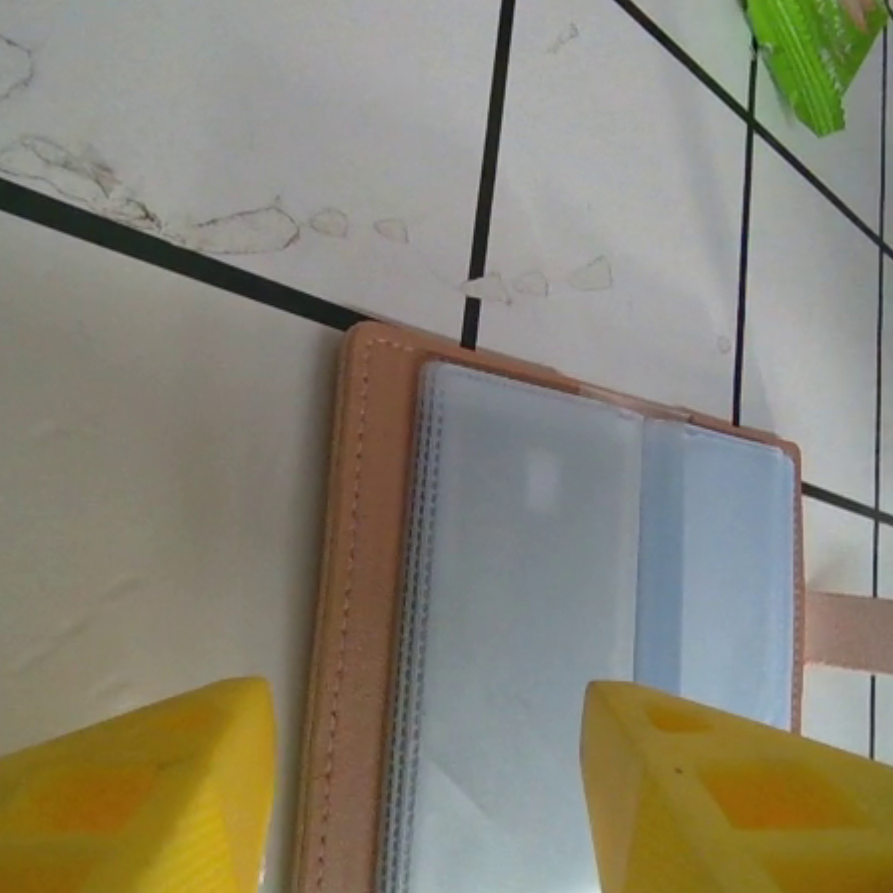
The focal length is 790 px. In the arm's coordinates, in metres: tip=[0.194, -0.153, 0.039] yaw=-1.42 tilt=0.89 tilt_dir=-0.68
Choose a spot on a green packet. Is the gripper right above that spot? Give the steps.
Green packet: pixel (814, 0)
Where the gripper would land: (288, 677)
Gap right in the image ≈ 0.160 m
Gap up in the image ≈ 0.168 m
Image right, in the arm's axes = (cos(yaw), sin(yaw)) = (cos(-1.42), sin(-1.42)) = (0.150, -0.989)
Image up, in the arm's axes = (-sin(yaw), cos(yaw)) = (0.989, 0.150)
Move = gap right · image right + gap up · image up = 0.160 · (0.150, -0.989) + 0.168 · (0.989, 0.150) = (0.190, -0.133) m
Goal = tip + move = (0.194, -0.153) + (0.190, -0.133) = (0.384, -0.286) m
Length of the move = √(0.190² + (-0.133)²) = 0.232 m
Lined up (within 0.02 m)? 0.232 ≥ 0.02, so no
